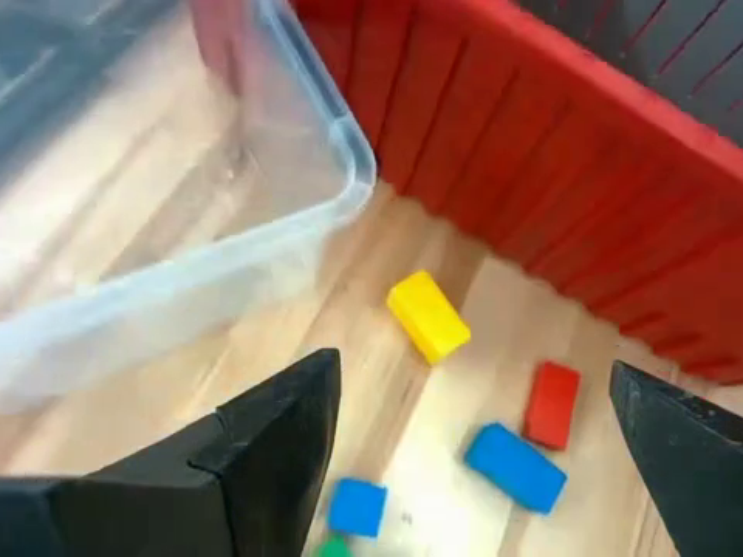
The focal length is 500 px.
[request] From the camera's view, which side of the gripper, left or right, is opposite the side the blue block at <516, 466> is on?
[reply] left
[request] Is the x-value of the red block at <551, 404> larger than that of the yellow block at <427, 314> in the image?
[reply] yes
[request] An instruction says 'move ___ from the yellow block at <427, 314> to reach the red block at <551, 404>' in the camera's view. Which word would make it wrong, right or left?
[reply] left
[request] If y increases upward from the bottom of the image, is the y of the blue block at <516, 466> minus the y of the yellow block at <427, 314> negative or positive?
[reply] negative
